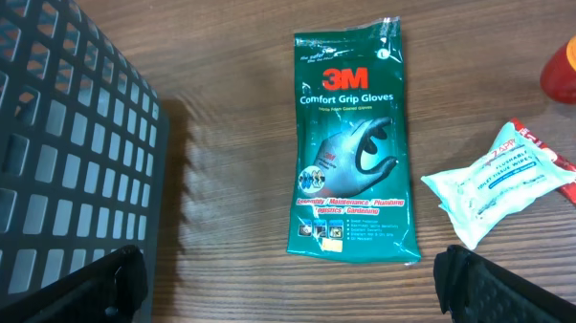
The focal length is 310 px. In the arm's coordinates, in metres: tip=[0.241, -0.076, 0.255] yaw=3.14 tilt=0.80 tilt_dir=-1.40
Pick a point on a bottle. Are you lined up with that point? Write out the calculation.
Bottle: pixel (569, 80)
Spot straight below the gripper: (337, 260)
Error right in the image ≈ 0.241 m
Error up in the image ≈ 0.170 m
Image right, in the arm's axes = (cos(yaw), sin(yaw)) = (cos(3.14), sin(3.14)) = (-1.000, 0.002)
Image up, in the arm's axes = (-sin(yaw), cos(yaw)) = (-0.002, -1.000)
Move = error right · image right + error up · image up = 0.241 · (-1.000, 0.002) + 0.170 · (-0.002, -1.000) = (-0.241, -0.170) m
New position = tip + move = (0.241, -0.076) + (-0.241, -0.170) = (0.000, -0.246) m
Length of the move = √((-0.241)² + (-0.170)²) = 0.295 m
Lined up (within 0.02 m)? 0.295 ≥ 0.02, so no
